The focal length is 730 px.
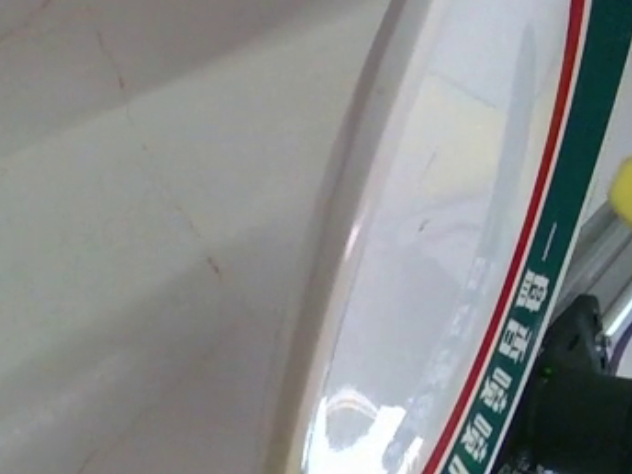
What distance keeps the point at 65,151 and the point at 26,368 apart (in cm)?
6.8

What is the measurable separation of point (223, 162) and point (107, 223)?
0.179ft

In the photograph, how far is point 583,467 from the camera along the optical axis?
1.327 ft

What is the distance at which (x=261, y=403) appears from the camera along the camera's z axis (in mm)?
286

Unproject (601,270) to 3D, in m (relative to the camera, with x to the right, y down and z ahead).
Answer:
(0.202, 0.025, 0.534)

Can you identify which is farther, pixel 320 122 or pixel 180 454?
pixel 320 122

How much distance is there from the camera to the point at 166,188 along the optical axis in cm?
25.0

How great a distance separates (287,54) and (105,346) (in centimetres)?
13.8

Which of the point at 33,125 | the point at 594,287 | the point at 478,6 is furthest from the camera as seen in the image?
the point at 594,287

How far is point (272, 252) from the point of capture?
0.951 feet

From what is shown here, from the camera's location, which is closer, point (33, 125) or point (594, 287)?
point (33, 125)

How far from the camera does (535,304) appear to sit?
21.3cm

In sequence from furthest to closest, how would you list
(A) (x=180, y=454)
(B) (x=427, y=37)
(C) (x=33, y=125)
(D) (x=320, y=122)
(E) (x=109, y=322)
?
1. (D) (x=320, y=122)
2. (A) (x=180, y=454)
3. (E) (x=109, y=322)
4. (C) (x=33, y=125)
5. (B) (x=427, y=37)

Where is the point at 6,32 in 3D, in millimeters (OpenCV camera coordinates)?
(-92, -61, 207)

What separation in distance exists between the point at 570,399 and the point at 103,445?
279 mm

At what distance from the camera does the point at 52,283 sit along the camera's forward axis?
0.719 ft

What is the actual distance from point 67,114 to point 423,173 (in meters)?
0.126

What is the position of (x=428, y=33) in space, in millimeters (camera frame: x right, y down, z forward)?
(10, -19, 69)

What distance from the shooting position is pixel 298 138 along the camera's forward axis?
300 mm

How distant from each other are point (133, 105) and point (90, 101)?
16 mm

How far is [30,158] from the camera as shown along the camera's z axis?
213mm

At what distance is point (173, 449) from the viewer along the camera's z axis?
0.835ft

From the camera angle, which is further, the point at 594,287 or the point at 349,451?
the point at 594,287
